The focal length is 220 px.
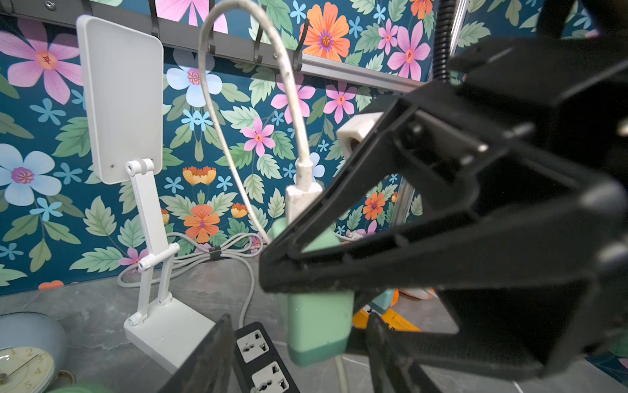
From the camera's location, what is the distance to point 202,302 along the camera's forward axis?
0.373 meters

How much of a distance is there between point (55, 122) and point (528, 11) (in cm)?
89.5

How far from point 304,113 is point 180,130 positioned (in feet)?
0.818

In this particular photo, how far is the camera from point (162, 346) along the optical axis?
275mm

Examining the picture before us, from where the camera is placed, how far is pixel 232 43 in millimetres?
371

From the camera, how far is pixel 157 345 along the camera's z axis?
0.904 feet

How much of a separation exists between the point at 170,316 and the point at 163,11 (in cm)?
43.2

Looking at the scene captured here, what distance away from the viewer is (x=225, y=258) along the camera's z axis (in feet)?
1.597

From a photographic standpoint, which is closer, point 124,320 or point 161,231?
point 161,231

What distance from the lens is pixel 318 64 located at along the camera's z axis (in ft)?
1.419

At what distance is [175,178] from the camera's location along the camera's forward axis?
41.8cm

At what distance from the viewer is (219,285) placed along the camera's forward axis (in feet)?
1.350

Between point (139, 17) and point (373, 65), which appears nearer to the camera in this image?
point (139, 17)

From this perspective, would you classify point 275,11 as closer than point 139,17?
No

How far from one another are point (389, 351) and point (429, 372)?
356 millimetres

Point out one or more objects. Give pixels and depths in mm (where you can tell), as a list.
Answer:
- black power strip (261, 359): 277 mm
- pale green plug adapter (318, 324)
- white USB cable (303, 176)

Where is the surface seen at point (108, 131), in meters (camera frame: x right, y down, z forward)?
(-0.209, -0.062, 0.217)

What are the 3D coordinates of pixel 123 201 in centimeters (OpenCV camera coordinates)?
(-34.6, 0.9, 38.9)
